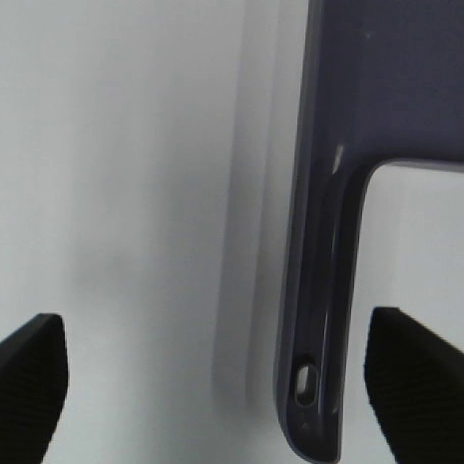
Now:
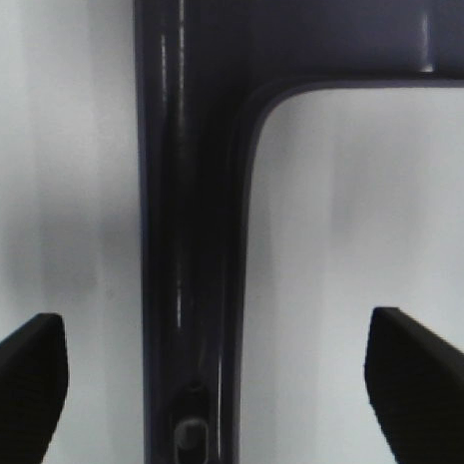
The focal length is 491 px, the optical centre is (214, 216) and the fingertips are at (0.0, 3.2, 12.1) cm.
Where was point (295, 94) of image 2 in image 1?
[382, 165]
